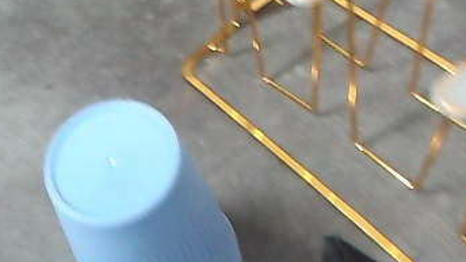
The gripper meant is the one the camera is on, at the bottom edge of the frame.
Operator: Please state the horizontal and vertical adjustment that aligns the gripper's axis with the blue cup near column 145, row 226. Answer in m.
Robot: 0.002 m to the left / 0.057 m down
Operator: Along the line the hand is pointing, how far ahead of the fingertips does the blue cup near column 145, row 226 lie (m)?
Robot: Around 0.104 m
